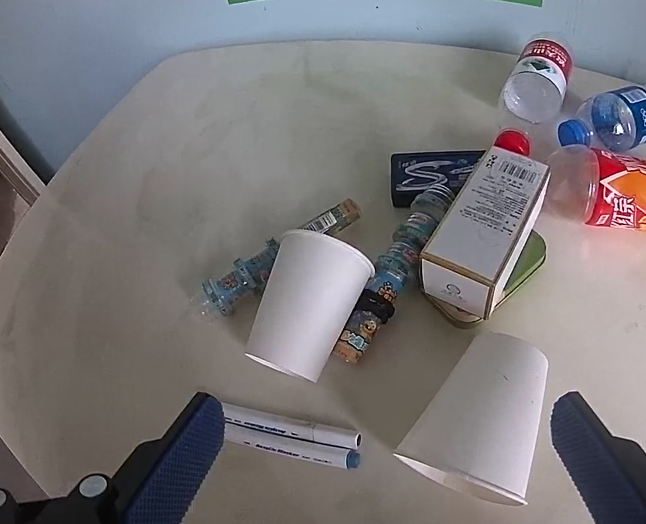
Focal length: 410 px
Which would the camera see as farther away: the orange-label bottle seen at <639, 198> or the blue-label bottle seen at <626, 119>?
the blue-label bottle
please estimate depth for the white carton seen at <486, 232>
22.7 centimetres
Figure out the depth difference between the red-label bottle seen at <539, 79> and the closer upturned white paper cup seen at <480, 421>
14.3 centimetres
